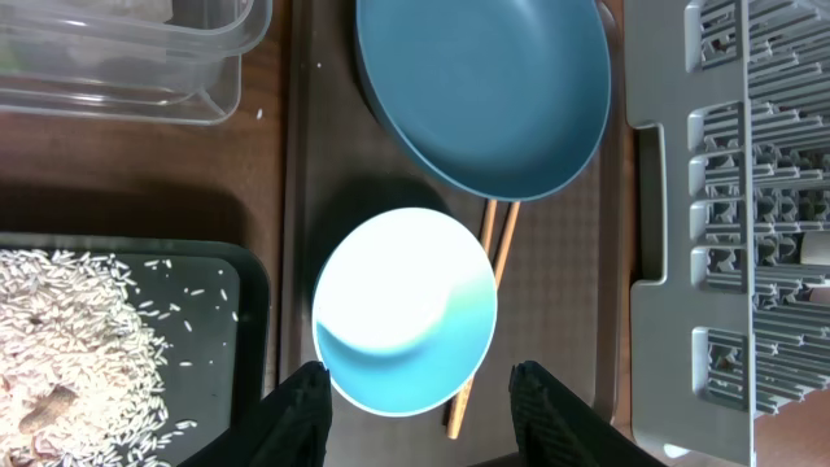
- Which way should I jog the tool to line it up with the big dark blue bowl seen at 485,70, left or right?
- Right!
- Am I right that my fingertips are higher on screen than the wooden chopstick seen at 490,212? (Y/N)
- N.
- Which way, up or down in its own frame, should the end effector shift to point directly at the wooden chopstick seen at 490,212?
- For pointing at the wooden chopstick seen at 490,212, the required vertical shift in gripper coordinates is down.
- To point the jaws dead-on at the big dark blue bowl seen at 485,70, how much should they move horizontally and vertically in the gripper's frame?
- The gripper should go 5.1 cm to the right and 4.3 cm up.
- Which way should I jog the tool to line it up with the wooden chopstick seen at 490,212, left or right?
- Right!
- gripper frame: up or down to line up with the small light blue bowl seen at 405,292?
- It's down.
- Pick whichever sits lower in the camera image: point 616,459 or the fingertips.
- In the camera image, point 616,459 appears lower than the fingertips.
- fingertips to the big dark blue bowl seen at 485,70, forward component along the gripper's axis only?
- 27.2 cm ahead.
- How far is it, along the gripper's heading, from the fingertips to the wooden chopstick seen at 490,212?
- The wooden chopstick seen at 490,212: 22.6 cm.
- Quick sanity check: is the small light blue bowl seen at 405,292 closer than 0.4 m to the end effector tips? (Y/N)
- Y.
